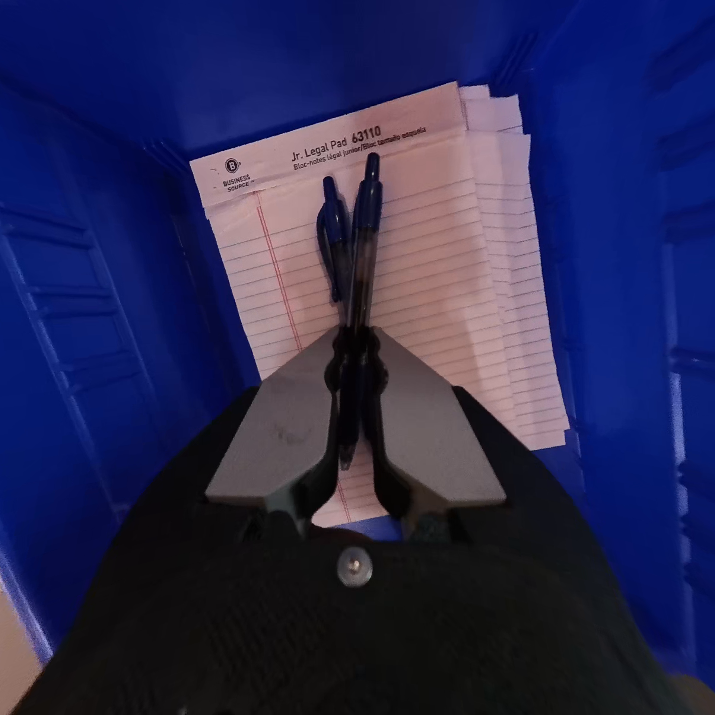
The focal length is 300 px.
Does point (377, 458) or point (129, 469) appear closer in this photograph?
point (377, 458)

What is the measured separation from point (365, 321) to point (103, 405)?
10.0 centimetres

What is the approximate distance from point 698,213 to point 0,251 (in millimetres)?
202

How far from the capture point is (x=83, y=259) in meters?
0.102

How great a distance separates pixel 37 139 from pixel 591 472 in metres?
0.275

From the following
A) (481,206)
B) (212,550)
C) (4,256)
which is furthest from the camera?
(481,206)

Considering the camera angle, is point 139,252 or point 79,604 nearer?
point 79,604

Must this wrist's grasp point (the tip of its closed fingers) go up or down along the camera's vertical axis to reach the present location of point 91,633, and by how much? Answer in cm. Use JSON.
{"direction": "down", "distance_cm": 5.6}

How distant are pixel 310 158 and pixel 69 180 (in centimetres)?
9.1

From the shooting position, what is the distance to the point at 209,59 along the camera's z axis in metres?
0.099

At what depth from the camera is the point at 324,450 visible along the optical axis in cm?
7.4

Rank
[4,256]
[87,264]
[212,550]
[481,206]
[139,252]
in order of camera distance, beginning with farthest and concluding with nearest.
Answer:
1. [481,206]
2. [139,252]
3. [87,264]
4. [4,256]
5. [212,550]

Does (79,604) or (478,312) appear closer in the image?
(79,604)

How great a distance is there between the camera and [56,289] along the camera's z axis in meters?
0.092

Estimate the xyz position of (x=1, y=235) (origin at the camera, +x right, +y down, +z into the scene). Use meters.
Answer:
(-0.096, -0.033, 0.081)

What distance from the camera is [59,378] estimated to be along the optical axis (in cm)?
8.9

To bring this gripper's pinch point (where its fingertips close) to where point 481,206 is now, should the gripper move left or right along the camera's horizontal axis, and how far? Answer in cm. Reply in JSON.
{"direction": "right", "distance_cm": 6.2}

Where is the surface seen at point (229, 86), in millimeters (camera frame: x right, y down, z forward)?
(-47, -100, 111)

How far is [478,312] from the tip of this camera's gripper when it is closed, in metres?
0.063

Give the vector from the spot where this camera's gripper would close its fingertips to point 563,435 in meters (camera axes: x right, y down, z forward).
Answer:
(0.116, 0.058, 0.016)

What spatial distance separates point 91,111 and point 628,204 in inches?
7.73

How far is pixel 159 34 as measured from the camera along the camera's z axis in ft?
0.288

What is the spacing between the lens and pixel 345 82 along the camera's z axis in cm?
12.0

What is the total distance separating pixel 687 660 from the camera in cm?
13.1

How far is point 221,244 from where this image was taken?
149 mm

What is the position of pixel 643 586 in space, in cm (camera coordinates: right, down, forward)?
(14.2, 11.4, 14.9)

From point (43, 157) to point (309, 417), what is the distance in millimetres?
118
